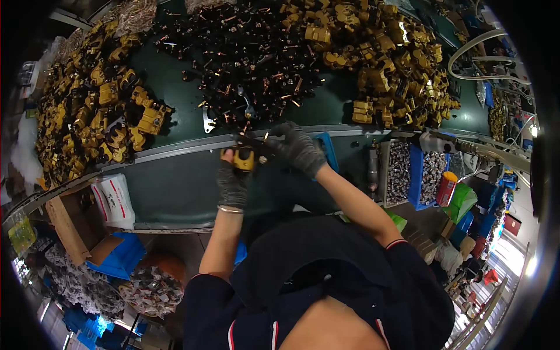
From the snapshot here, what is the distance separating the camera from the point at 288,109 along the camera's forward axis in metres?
0.50

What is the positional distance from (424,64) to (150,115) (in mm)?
847

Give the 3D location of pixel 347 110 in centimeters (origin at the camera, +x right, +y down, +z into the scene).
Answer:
(24.9, -22.1, 52.6)

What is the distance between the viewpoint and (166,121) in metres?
0.47

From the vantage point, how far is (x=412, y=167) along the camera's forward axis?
1.558ft

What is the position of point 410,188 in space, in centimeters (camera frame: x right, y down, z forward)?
(50.3, 4.0, 50.6)

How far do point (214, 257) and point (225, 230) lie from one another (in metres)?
0.07

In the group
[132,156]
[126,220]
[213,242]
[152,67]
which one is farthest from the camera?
[126,220]

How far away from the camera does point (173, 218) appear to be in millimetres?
567

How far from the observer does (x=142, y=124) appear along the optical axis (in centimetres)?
39.8

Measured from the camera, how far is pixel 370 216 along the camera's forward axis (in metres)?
0.31

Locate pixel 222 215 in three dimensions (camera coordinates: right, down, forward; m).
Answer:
(-0.106, 0.082, 0.365)

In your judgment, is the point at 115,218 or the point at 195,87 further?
the point at 115,218

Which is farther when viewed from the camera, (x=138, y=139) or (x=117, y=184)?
(x=117, y=184)

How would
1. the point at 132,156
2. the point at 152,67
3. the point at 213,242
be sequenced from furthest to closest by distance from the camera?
the point at 132,156
the point at 152,67
the point at 213,242

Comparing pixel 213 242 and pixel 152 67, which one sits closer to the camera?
pixel 213 242

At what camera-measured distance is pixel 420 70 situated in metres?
0.34

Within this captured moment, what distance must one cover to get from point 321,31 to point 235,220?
1.761 ft

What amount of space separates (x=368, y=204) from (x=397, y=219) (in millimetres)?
651

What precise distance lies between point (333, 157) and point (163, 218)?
62.6 centimetres

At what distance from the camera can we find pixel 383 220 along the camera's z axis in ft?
1.00

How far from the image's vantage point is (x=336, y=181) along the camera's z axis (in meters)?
0.36

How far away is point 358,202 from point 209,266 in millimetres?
351
